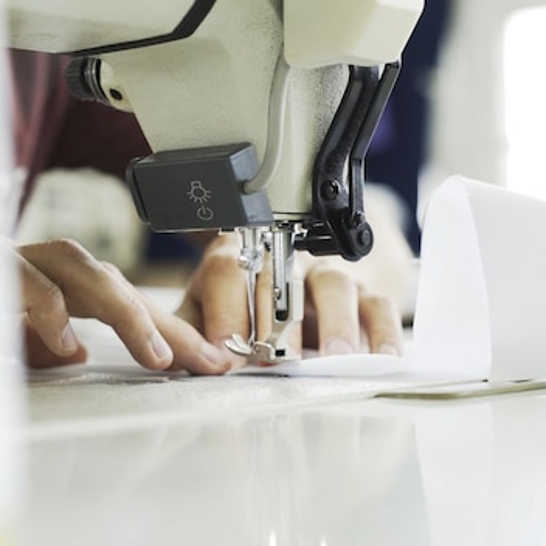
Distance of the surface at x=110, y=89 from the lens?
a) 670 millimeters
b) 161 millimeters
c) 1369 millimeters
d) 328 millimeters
a
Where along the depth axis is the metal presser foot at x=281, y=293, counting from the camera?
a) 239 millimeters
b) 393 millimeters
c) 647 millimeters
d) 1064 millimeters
c
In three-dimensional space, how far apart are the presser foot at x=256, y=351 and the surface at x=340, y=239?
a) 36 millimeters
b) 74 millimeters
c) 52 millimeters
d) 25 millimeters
c
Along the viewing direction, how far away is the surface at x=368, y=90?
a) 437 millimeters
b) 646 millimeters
b
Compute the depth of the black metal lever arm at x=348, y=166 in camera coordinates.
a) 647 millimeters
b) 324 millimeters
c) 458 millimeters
a
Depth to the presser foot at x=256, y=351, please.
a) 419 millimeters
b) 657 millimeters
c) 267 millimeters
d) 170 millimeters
b
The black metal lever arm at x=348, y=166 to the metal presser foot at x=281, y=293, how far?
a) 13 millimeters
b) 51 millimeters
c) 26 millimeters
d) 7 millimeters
b
